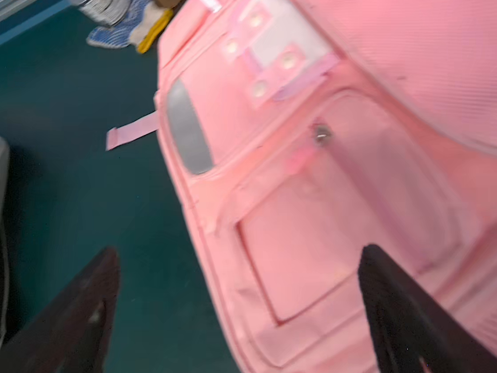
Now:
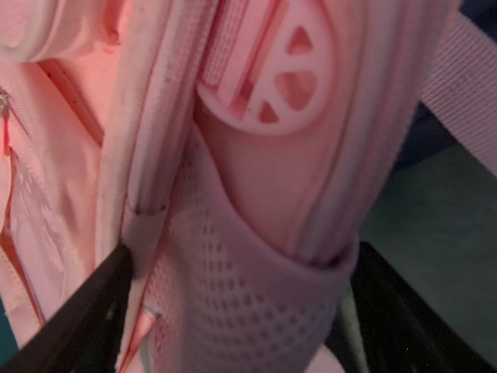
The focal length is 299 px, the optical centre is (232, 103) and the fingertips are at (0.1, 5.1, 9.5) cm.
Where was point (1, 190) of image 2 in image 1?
[264, 186]
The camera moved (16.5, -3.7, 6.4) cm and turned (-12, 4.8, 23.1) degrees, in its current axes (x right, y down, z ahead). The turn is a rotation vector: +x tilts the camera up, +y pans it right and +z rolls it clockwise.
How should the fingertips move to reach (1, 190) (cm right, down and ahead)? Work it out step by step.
Same point in image 1: (264, 186)
Lens distortion: small
With the camera's turn undone = (264, 186) rotated by (12, -4.8, -23.1) degrees = (255, 109)
Disparity in x = 255 - 1 = 254 px
Pixels from centre = 255 - 232 = 23 px
Depth = (focal length * move right - pixels from centre * move ahead) / disparity = (299 * 16.5 - 23 * 6.4) / 254 = (4933.5 - 147.2) / 254 = 4786.3 / 254 = 18.8 cm
Right of the camera: about -14.6 cm
Down from the camera: about 5.1 cm
Offset = (right, down, depth) - fingertips = (-14.6, 5.1, 18.8) - (0.1, 5.1, 9.5) = (-14.7, 0.0, 9.3) cm
If I closed now, would that point be between the fingertips? no
